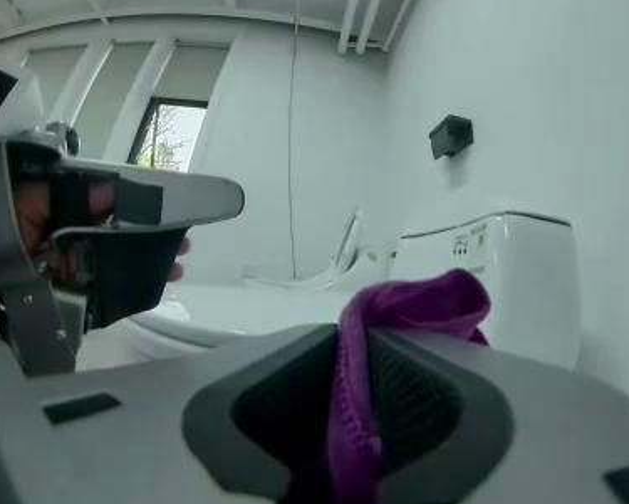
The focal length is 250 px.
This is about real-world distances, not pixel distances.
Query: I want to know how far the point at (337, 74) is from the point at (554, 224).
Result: About 2.33 m
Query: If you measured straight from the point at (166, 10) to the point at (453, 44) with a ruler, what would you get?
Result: About 2.80 m
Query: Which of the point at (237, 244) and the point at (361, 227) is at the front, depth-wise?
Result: The point at (361, 227)
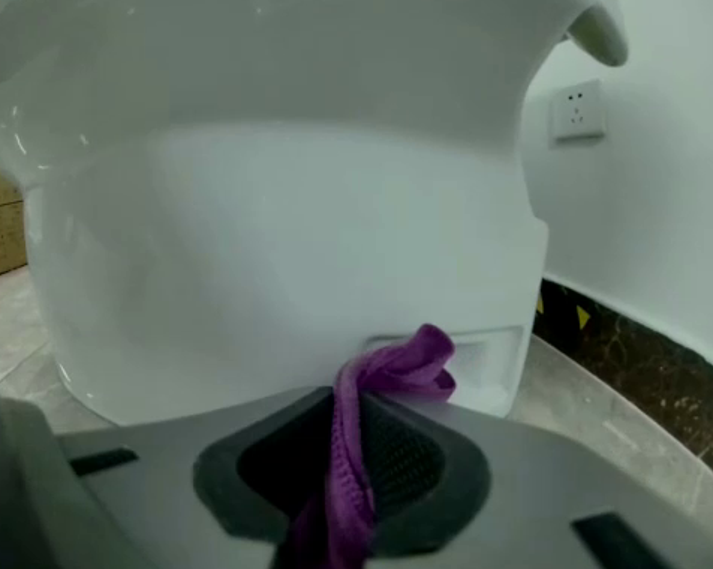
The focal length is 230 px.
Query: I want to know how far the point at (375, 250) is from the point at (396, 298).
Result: About 0.04 m
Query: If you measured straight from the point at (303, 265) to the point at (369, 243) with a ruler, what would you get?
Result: About 0.05 m
